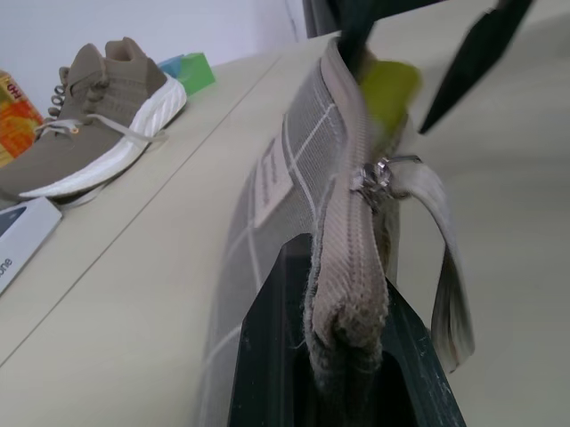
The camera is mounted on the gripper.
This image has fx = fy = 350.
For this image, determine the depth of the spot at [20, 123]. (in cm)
46.3 cm.
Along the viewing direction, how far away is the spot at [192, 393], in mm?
145 mm.
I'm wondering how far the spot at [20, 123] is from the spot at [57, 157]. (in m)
0.174 m.
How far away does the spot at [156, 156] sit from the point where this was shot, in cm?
39.6 cm.
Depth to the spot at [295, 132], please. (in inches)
5.1 in.
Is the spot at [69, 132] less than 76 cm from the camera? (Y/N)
Y.
